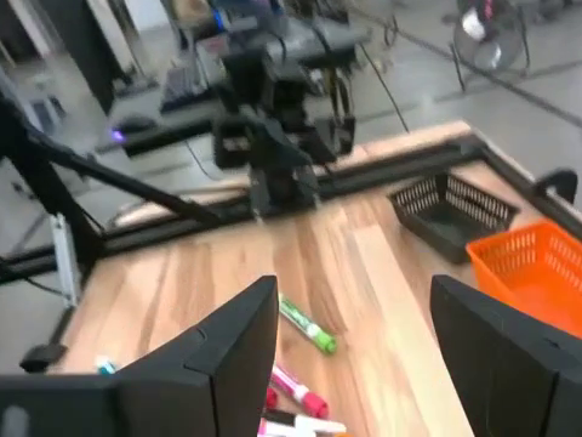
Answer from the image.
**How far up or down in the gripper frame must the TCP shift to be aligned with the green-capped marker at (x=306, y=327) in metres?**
Offset is 0.23 metres down.

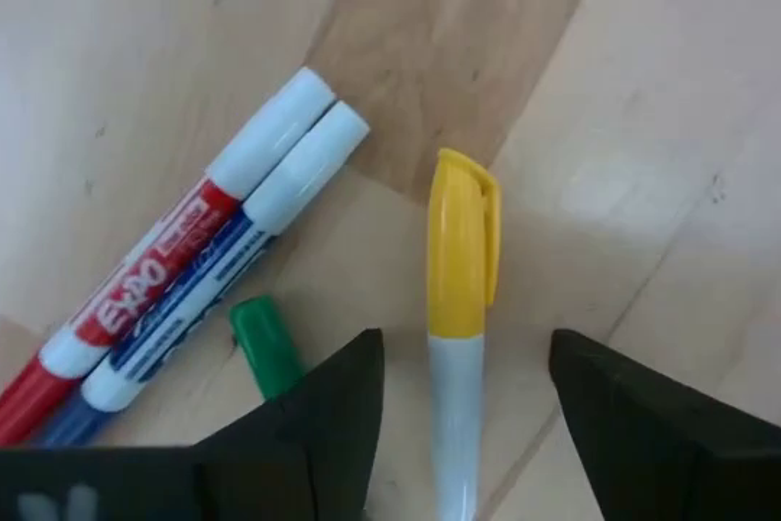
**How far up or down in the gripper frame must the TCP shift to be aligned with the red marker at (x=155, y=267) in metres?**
Offset is 0.02 metres up.

